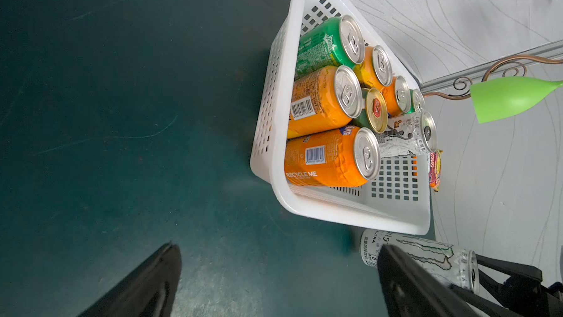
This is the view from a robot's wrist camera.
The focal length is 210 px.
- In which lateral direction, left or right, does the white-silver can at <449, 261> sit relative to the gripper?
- right
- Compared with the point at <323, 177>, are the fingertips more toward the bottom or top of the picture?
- bottom
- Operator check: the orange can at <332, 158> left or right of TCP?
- right
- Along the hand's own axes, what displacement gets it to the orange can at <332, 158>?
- right 2.2 inches, down 1.2 inches, forward 5.0 inches
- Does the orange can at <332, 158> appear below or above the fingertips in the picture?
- above
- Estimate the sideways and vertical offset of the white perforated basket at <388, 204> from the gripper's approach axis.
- right 7.9 inches, down 7.5 inches
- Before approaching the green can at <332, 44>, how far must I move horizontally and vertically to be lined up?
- right 2.3 inches, up 2.7 inches
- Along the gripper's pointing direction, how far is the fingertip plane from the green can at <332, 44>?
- 7.4 inches
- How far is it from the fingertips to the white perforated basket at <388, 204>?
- 14.2 inches
